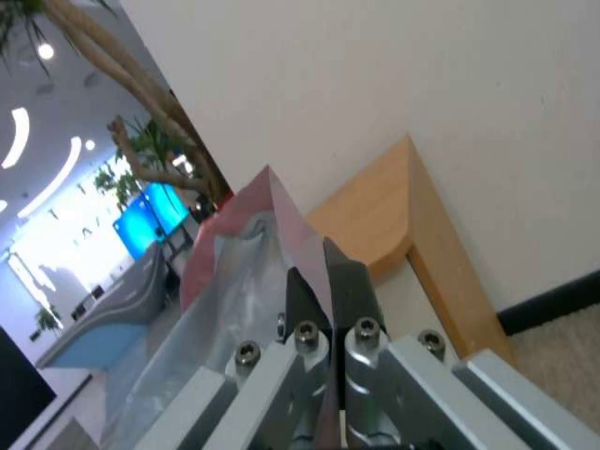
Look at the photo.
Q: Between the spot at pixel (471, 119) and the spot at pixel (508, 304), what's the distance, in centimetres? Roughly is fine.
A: 35cm
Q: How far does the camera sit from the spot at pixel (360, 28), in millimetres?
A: Approximately 603mm.
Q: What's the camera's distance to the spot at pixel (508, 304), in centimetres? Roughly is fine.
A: Depth: 71cm.
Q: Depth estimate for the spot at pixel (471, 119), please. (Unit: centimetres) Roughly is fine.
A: It's roughly 60cm from the lens.
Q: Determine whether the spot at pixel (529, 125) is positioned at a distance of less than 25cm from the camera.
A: no
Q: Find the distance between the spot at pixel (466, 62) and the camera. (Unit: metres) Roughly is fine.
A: Depth: 0.57m.
